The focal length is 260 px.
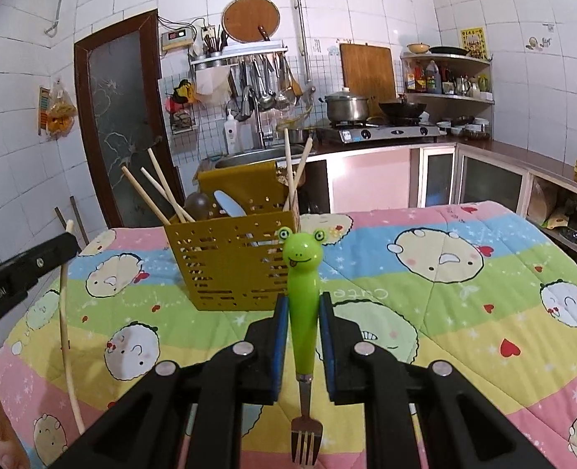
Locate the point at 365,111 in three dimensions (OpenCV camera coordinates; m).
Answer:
(0.413, -0.674, 1.237)

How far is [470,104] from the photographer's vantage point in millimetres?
1445

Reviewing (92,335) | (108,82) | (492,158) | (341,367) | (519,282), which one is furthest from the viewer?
(108,82)

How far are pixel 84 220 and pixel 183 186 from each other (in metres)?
0.834

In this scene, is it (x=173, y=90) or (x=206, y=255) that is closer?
(x=206, y=255)

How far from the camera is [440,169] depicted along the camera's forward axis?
1323 mm

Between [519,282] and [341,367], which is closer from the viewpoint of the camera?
[341,367]

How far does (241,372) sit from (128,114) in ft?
5.763

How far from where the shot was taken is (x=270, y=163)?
308 mm

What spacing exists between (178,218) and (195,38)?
4.921 ft

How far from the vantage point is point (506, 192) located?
3.287 feet

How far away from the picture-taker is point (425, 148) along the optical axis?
1.232m

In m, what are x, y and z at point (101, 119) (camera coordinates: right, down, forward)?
(-1.233, -0.742, 1.211)

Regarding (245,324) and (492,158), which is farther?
(492,158)

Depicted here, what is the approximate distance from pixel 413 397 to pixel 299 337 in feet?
0.199

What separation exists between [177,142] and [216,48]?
24.75 inches

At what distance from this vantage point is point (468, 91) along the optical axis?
127.5 centimetres

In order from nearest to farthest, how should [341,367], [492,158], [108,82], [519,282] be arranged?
1. [341,367]
2. [519,282]
3. [492,158]
4. [108,82]

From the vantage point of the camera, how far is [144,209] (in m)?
1.558

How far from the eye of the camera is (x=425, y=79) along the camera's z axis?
58.09 inches

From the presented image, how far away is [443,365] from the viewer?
5.9cm

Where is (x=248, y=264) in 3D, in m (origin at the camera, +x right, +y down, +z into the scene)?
(-0.044, 0.033, 0.280)

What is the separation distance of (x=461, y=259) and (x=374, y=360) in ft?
1.089
